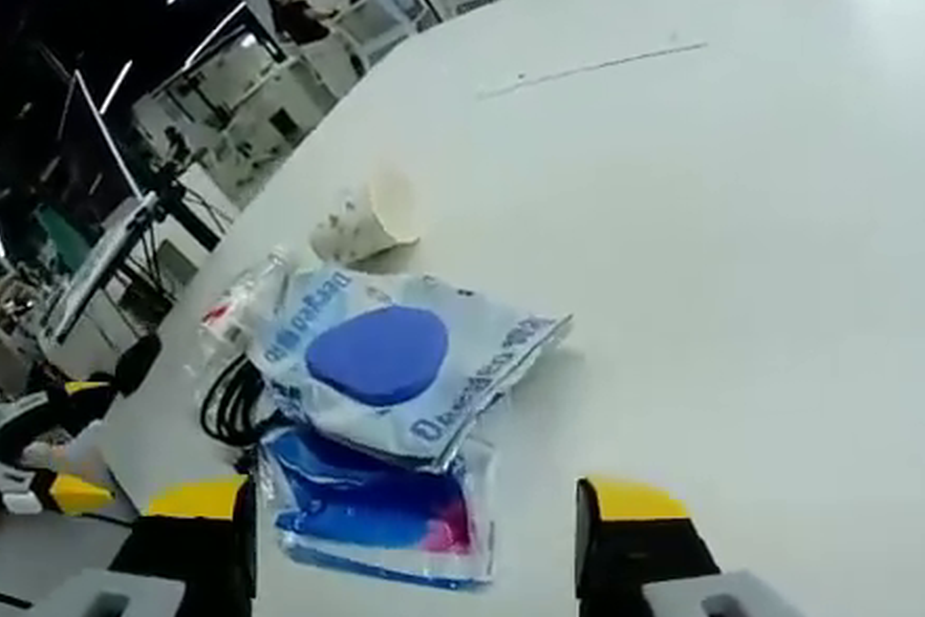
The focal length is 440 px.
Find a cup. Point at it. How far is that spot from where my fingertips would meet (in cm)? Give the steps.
Where the fingertips would meet: pixel (442, 466), depth ≈ 12.8 cm
Cup: pixel (372, 219), depth ≈ 33.2 cm
Forward = object depth - fingertip depth = 33.2 - 12.8 = 20.4 cm
Right of the fingertips ≈ -3.6 cm
Down from the fingertips ≈ -10.5 cm
Total distance = √(forward² + right² + down²) = √(20.4² + (-3.6)² + (-10.5)²) = 23.2 cm
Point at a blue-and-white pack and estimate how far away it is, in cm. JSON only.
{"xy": [391, 362], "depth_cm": 23.6}
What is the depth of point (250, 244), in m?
0.61
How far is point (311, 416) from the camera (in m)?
0.22
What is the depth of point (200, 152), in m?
4.47
